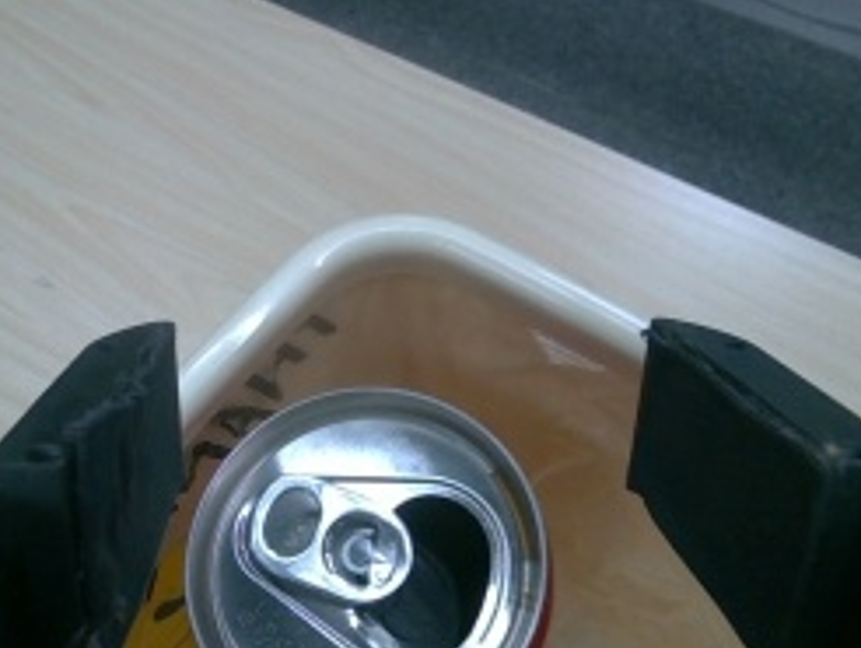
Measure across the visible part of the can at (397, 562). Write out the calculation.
Actual size ≈ 4.4 cm
Edges: (187, 562), (547, 562)
Size in pixels = 547 − 187 = 360 px
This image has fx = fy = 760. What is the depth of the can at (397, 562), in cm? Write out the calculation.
Depth = focal length × actual size / size in pixels = 760 × 4.4 / 360 = 9.3 cm
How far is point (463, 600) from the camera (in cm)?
8.9
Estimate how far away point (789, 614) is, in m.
0.070
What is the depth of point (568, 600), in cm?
22.5
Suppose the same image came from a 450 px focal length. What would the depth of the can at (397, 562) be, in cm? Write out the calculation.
Depth = focal length × actual size / size in pixels = 450 × 4.4 / 360 = 5.5 cm
